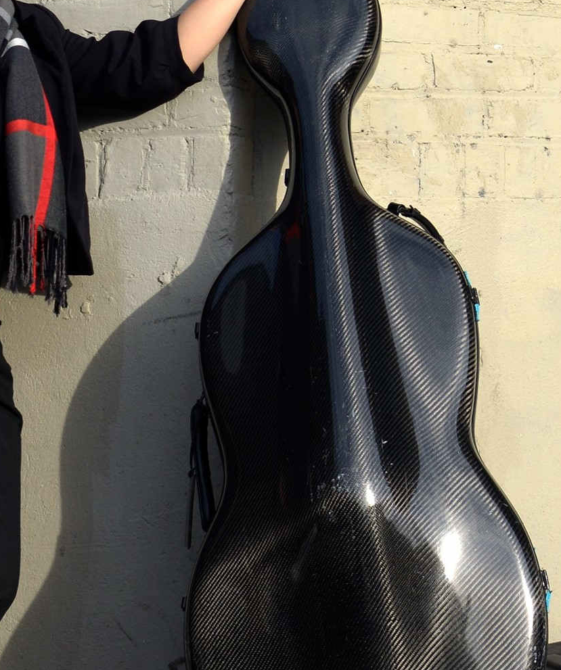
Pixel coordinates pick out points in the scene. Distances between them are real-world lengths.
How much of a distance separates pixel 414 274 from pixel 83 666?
3.55ft

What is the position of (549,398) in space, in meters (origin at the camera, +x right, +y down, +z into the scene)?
(0.59, 0.13, 3.32)

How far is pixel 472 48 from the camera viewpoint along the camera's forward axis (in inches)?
130

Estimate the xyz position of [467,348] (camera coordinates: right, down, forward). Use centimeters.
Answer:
(34, 2, 271)

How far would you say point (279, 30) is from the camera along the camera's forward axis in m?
2.97

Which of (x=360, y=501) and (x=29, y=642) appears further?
(x=29, y=642)

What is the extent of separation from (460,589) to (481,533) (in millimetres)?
104

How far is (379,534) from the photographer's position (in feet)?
8.46

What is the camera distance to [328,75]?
292cm

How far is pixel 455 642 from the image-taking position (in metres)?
2.58

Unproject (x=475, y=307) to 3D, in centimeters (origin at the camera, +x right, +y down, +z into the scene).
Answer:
(36, -5, 275)

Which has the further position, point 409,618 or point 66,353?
point 66,353

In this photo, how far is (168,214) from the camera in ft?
10.1

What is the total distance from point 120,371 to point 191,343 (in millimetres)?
161

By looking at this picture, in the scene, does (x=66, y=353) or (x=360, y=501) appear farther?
(x=66, y=353)

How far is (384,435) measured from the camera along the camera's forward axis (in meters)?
2.63

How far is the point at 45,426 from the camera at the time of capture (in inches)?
121

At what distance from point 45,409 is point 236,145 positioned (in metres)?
0.69

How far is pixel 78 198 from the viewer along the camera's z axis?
113 inches

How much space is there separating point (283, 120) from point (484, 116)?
1.65ft

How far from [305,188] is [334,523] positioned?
634mm
